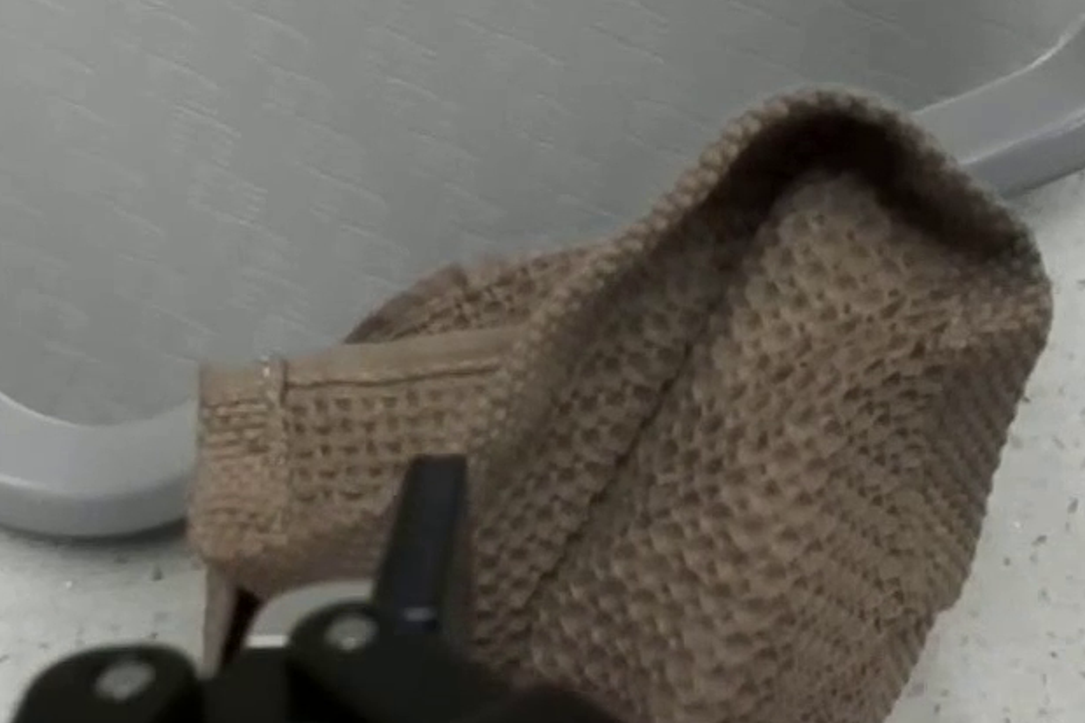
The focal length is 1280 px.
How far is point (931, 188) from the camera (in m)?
0.210
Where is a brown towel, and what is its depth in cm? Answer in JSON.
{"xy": [721, 384], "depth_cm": 21.2}
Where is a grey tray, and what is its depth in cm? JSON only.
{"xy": [161, 34], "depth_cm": 26.1}
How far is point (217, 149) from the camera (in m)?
0.266
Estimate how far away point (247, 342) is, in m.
0.275
